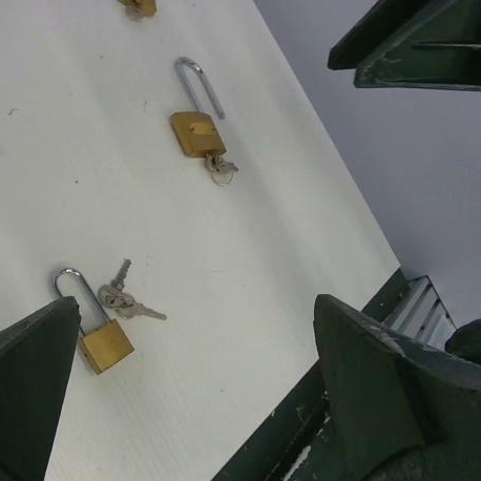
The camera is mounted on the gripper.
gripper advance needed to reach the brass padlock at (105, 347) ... 41 mm
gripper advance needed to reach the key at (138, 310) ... 81 mm
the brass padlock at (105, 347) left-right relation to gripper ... left
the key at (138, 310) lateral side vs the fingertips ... left
